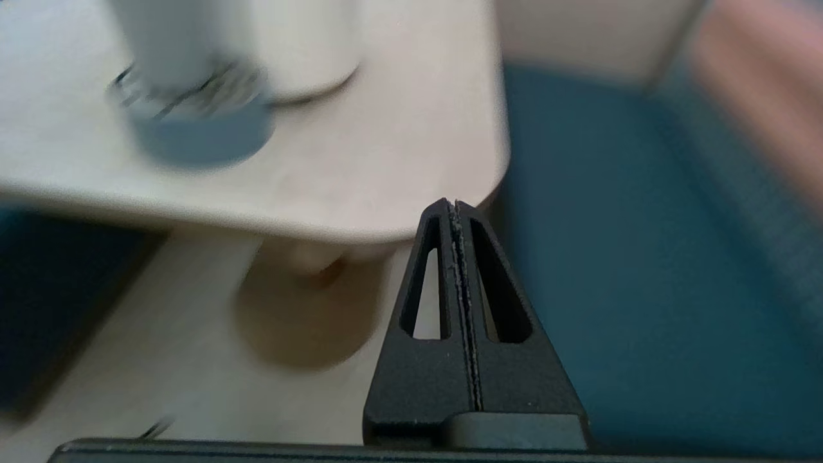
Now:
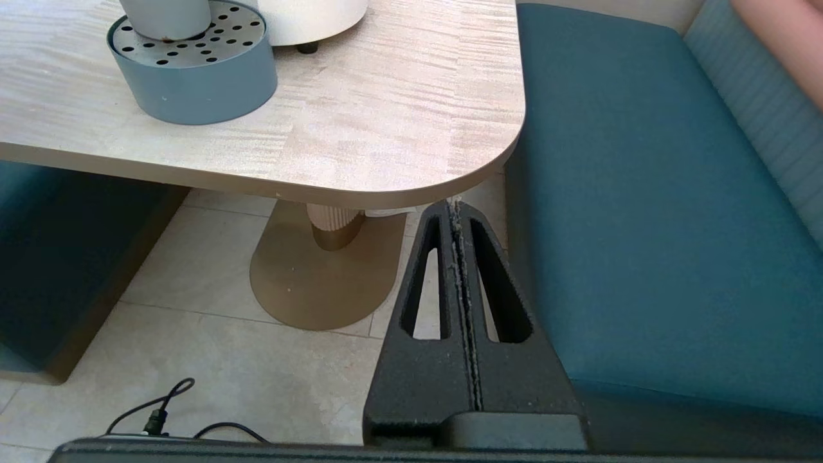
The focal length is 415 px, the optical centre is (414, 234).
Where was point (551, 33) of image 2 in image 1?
[531, 82]
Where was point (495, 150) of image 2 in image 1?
[478, 195]
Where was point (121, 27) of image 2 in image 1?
[125, 78]
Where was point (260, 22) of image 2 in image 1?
[257, 75]
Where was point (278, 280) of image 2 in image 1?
[261, 318]
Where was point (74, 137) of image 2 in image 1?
[73, 179]
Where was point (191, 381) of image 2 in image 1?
[171, 419]
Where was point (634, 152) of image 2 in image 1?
[611, 196]
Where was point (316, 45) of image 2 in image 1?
[310, 96]
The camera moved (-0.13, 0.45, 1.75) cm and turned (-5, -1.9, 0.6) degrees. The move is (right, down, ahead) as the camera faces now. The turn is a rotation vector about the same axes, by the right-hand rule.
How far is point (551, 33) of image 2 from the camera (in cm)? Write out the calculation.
Match in image 1: (531, 82)
Lens distortion: small
With the camera's turn undone = (531, 82) rotated by (5, 1.9, -0.6) degrees = (549, 36)
Parallax in y = 36 - 33 = 3 px, too small to triangulate
Depth by eye ~ 113.7 cm
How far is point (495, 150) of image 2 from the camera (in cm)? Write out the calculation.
Match in image 1: (478, 195)
Lens distortion: small
With the camera's turn undone = (478, 195) rotated by (5, 1.9, -0.6) degrees = (492, 157)
Parallax in y = 157 - 150 = 7 px, too small to triangulate
Depth by eye ~ 35.7 cm
